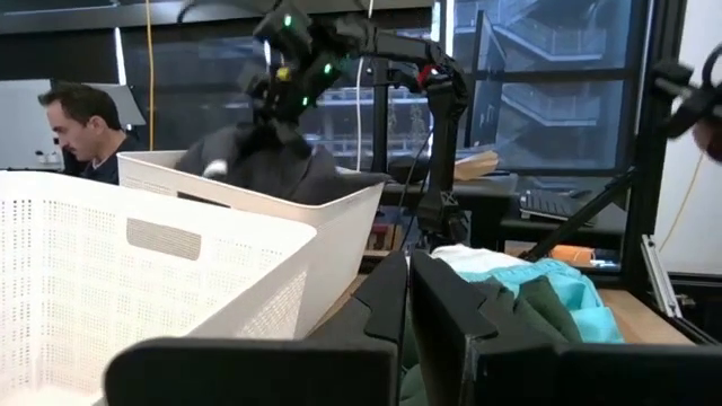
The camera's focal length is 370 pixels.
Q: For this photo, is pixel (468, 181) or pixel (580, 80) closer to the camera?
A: Pixel (468, 181).
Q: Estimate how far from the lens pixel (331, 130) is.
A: 9.3 feet.
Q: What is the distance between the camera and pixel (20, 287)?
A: 1.1 feet.
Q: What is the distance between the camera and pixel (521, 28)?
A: 8.2 feet.
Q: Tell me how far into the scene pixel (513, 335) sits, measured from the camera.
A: 0.2 feet.
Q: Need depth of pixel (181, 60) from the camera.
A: 9.3 feet.
